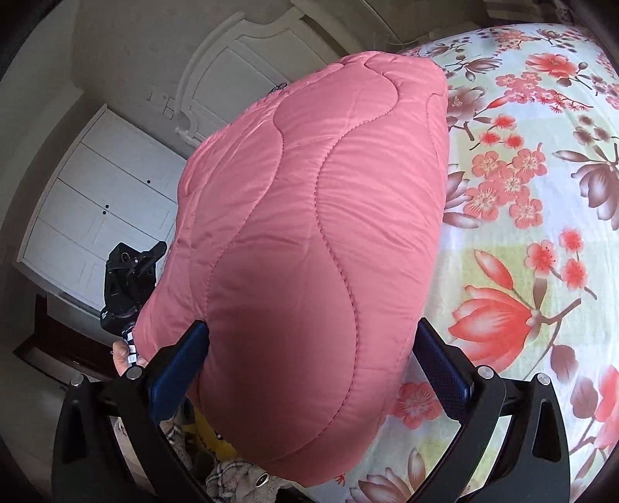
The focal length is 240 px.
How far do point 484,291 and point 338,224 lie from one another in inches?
3.53

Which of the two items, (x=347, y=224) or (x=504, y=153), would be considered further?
(x=504, y=153)

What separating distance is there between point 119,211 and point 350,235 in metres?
2.320

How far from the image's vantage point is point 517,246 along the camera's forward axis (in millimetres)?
98

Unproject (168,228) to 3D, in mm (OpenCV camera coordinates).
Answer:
(-1347, -243, 1942)

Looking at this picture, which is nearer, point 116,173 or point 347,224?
point 347,224

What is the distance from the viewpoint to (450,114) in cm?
17.0

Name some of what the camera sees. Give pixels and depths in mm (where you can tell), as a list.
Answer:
- thick pink quilted jacket [309,232]: 99 mm
- white headboard [240,65]: 951 mm
- floral bedspread [541,193]

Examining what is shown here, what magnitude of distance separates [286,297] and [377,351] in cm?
4.3

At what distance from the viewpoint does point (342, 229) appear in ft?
0.322

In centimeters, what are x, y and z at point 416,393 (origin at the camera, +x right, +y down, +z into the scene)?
(5.7, 7.6, 10.6)

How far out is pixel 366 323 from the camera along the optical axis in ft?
0.294

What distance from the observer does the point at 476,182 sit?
13.2cm

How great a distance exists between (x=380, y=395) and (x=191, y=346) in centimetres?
8.5

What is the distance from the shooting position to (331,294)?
9.2 cm

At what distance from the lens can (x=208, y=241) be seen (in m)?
0.122

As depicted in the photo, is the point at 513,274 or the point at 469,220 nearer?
the point at 513,274

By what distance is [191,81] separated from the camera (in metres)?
1.065
